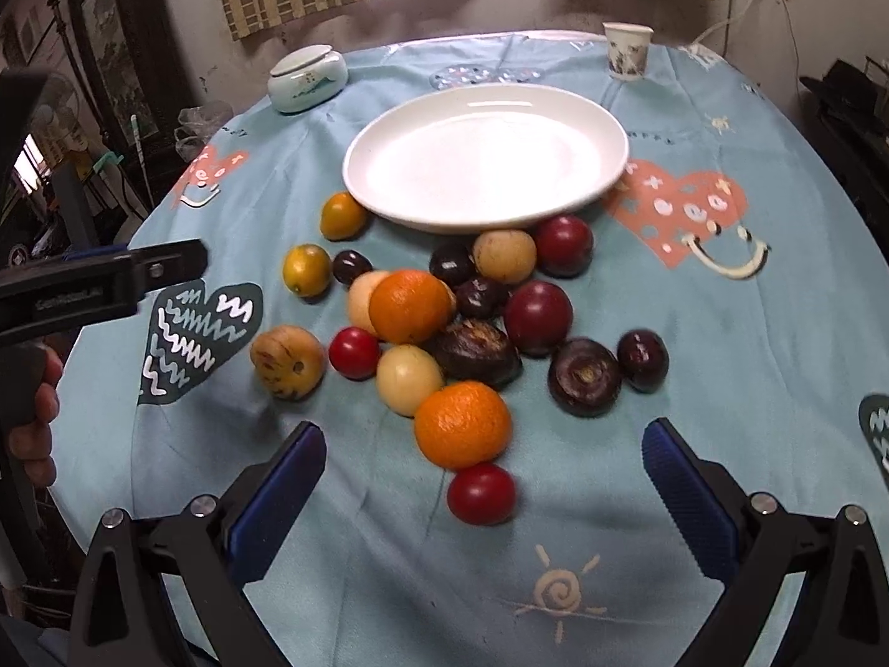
With x growing to the right, is centre_x minus the paper cup's x greater than zero?
no
If an ultrasonic sensor beside the lens pinged both, which echo would return last: the paper cup or the orange at (463, 426)?
the paper cup
If you listed the objects in the order a Hebrew reader scans a line, which comes first, the paper cup or the orange at (463, 426)?
the paper cup
Which of the small red fruit at (484, 490) or the paper cup would a wiper moving upward from the image's bottom border reach sooner?
the small red fruit
Suppose a depth sensor's output is colored so far things are bright and near things are dark. Which of the paper cup or the orange at (463, 426) shows up brighter?
the paper cup
